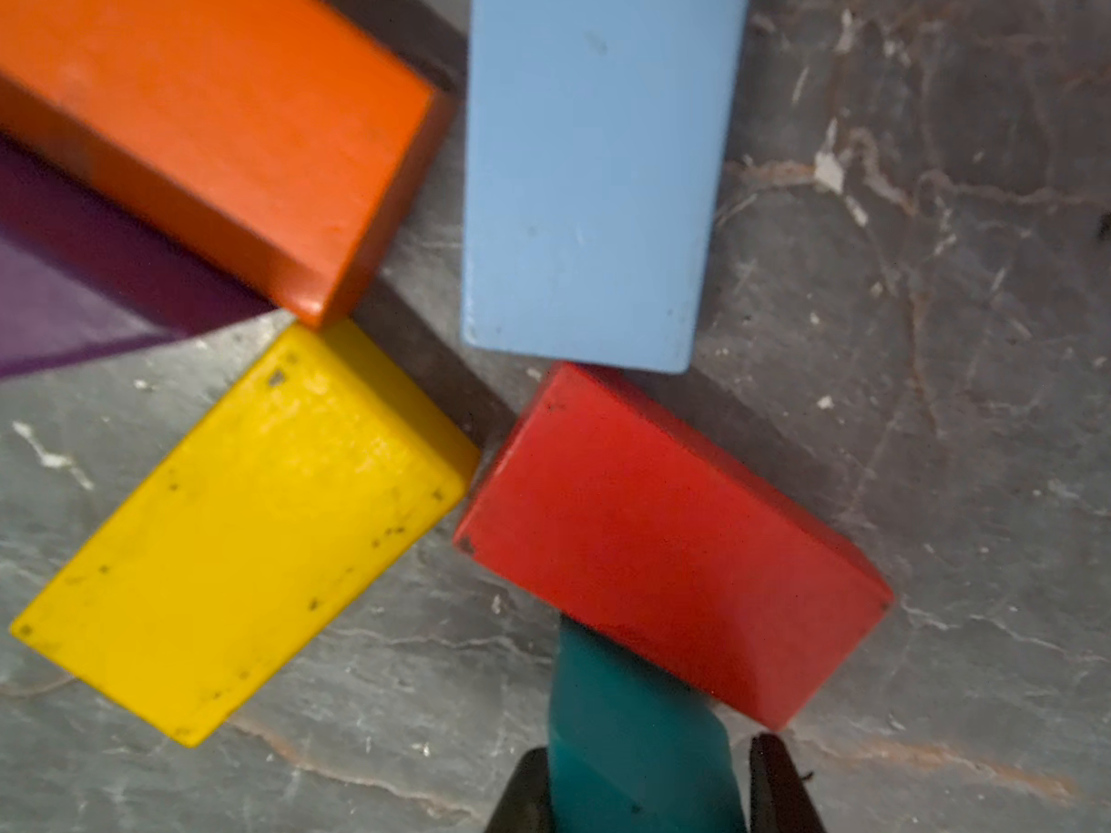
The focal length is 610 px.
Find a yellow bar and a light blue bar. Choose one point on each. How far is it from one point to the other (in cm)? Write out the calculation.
Yellow bar: pixel (317, 472), depth ≈ 7.9 cm
Light blue bar: pixel (608, 8), depth ≈ 6.4 cm
Difference across the image ≈ 5.9 cm
Depth difference = 7.9 - 6.4 = 1.5 cm
Total distance = √(difference across the image² + depth difference²) = √(5.9² + 1.5²) = 6.1 cm
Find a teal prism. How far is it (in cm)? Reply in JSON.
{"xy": [615, 801], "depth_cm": 7.5}
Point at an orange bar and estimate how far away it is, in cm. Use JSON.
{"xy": [141, 46], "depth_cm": 6.0}
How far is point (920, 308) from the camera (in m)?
0.093
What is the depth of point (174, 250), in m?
0.067
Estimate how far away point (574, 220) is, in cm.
7.0
